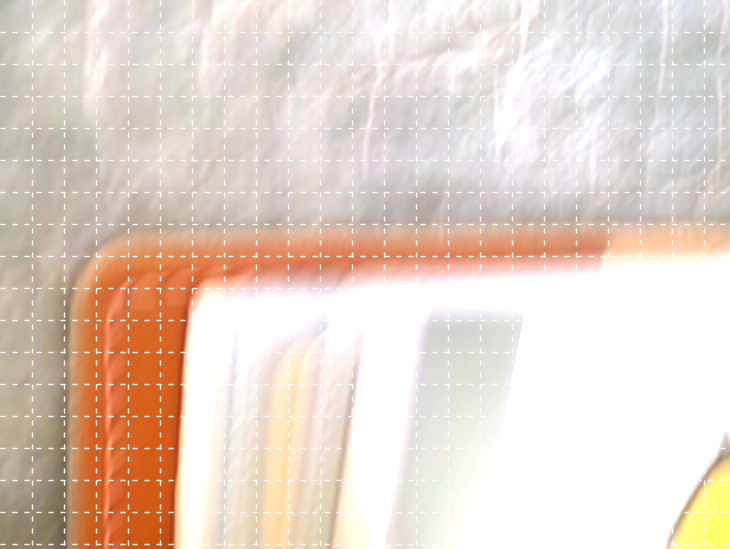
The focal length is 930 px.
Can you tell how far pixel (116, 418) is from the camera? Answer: 8.2 cm
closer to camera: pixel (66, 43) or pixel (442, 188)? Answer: pixel (66, 43)
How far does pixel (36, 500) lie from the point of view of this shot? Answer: 8.4 cm
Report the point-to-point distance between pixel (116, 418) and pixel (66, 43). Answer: 3.3 cm
